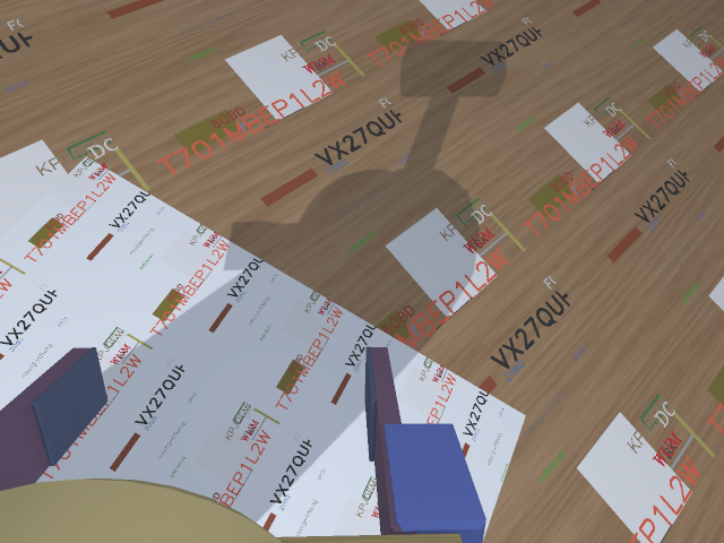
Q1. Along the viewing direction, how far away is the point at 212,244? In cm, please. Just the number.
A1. 24.5

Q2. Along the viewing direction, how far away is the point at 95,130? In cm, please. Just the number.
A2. 25.5

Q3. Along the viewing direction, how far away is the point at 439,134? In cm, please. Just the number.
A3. 30.7

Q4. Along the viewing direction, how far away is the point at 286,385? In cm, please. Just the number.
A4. 22.8

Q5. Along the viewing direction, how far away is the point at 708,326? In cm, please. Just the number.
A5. 29.7

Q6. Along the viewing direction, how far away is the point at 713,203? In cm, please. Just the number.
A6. 33.9

